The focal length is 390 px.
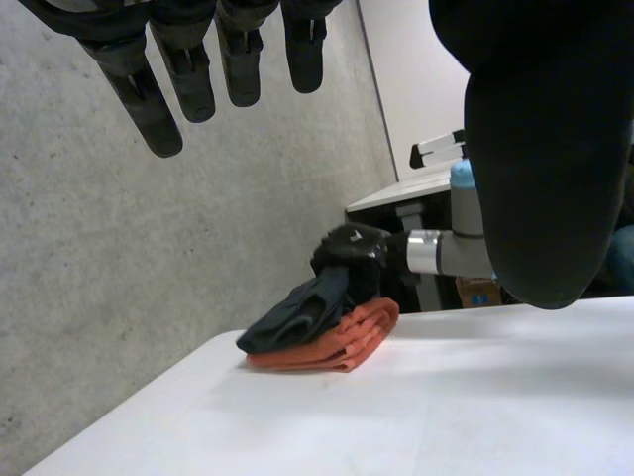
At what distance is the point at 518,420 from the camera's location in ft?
1.28

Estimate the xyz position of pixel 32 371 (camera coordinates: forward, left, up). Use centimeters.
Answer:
(57.4, 42.6, -19.4)

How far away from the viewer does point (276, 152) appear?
4.373ft

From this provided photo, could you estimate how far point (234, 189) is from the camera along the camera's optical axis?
1.08 m

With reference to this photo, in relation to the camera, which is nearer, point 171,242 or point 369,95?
point 171,242

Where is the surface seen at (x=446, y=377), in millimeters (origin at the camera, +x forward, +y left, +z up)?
(498, -165, -175)

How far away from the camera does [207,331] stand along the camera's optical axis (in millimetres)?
907

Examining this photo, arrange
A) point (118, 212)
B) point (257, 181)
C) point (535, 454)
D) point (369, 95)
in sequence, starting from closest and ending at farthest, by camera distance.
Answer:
point (535, 454) → point (118, 212) → point (257, 181) → point (369, 95)

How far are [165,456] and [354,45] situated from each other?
2389 mm

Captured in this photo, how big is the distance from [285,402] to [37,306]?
41.1 cm

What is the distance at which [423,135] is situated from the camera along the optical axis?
250.4 centimetres

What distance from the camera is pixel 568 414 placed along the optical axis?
15.06 inches

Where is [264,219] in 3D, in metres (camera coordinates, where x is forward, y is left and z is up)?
(1.191, 0.165, 0.066)

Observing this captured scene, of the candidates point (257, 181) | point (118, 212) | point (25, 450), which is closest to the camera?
point (25, 450)

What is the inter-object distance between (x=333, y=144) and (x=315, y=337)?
53.73 inches

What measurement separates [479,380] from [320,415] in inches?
7.93

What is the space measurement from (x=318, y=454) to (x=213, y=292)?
596mm

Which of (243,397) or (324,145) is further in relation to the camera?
(324,145)

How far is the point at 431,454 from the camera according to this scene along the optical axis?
1.241 feet

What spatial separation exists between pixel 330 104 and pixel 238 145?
852 millimetres

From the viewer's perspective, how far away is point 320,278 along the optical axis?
60.2cm

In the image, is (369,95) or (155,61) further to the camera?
(369,95)

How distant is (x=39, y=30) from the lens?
2.195 feet
